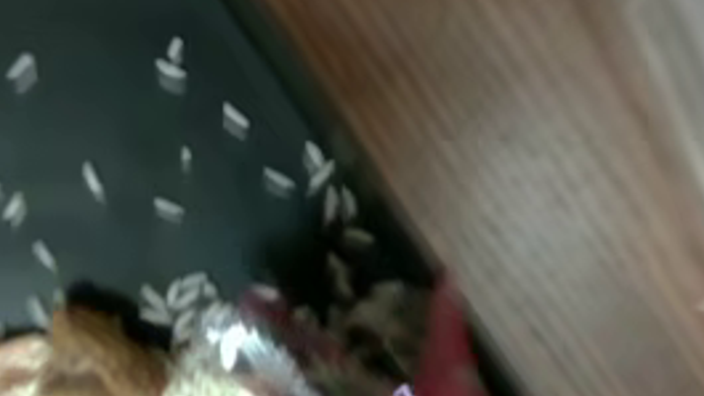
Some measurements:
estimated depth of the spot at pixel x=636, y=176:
0.182 m
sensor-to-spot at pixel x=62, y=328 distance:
0.177 m
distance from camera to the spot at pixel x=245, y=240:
0.181 m
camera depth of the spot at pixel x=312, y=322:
0.181 m
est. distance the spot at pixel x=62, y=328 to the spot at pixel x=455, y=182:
0.088 m
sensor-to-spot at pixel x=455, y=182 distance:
0.182 m
